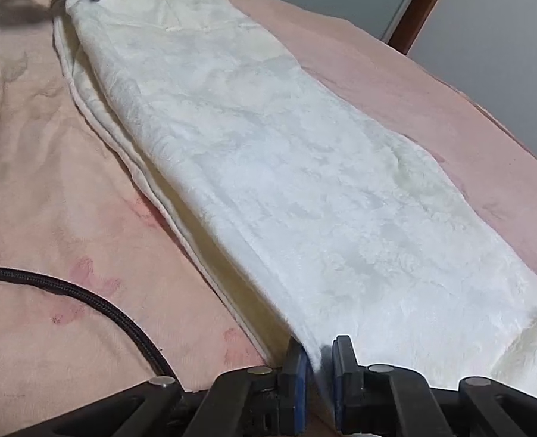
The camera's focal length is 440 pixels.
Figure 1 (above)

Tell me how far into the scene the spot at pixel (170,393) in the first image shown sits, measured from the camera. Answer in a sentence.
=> It's 8.6 cm away.
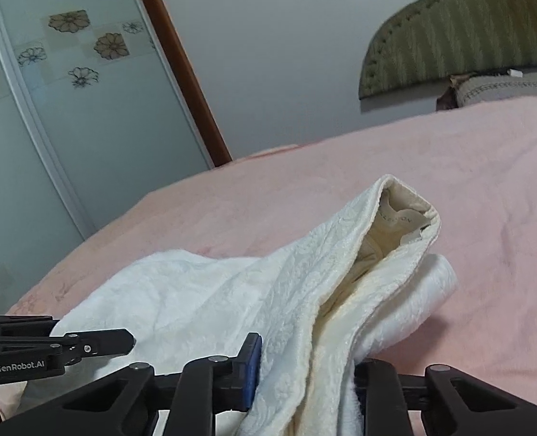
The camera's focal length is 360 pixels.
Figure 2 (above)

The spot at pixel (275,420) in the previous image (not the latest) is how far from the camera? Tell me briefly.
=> About 9.5 cm from the camera.
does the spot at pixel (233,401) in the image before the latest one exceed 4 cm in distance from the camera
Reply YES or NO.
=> YES
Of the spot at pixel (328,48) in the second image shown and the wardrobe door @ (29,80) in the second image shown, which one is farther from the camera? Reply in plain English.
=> The spot at pixel (328,48) in the second image shown, I'd say.
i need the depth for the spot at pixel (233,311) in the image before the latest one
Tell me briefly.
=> Depth: 16.2 cm.
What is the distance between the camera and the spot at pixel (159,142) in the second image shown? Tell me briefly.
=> 161.7 cm.
